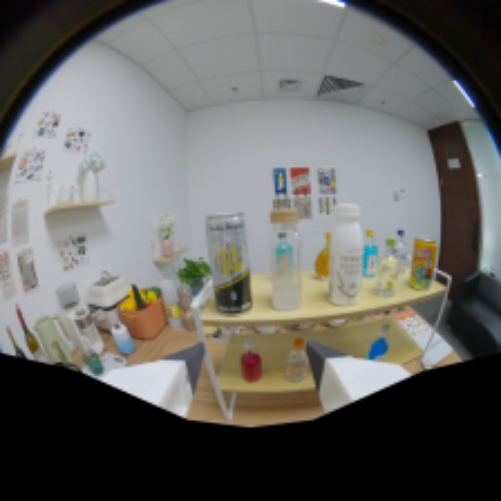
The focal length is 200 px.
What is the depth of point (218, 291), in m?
0.27
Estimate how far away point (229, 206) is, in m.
2.06
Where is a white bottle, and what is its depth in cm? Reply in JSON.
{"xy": [345, 256], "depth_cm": 24.7}
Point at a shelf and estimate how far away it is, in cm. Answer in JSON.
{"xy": [336, 305], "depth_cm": 27.2}
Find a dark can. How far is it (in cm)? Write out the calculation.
Pixel: (229, 265)
Opposite edges: (224, 216), (234, 312)
Size in the image = √((234 − 224)² + (312 − 216)²) = 97 px
True size ≈ 13.3 cm
Depth = focal length × true size / size in the image = 200 × 13.3 / 97 = 27.4 cm
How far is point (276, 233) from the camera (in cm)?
26.2
